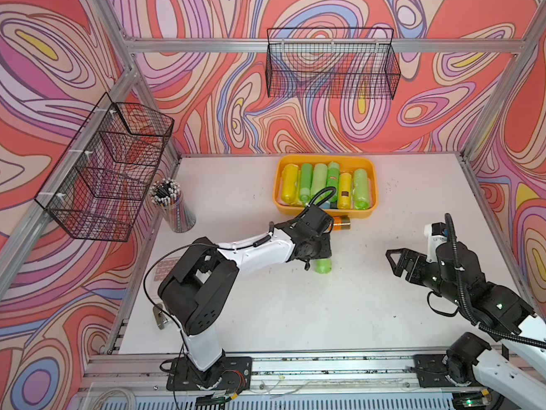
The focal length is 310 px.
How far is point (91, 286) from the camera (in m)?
0.78
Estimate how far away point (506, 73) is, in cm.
98.8
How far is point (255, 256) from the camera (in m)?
0.54
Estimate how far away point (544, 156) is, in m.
0.86
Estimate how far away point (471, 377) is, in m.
0.65
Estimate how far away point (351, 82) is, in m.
1.03
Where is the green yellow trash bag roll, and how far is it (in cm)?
(344, 198), 99.0 cm
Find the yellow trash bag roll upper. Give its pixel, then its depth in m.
(289, 179), 1.042 m
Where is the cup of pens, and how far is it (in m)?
(167, 196), 0.871 m
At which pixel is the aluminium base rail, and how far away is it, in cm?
(336, 376), 75.8 cm
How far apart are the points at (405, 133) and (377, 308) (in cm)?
67.0
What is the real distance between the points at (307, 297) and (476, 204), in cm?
68.3
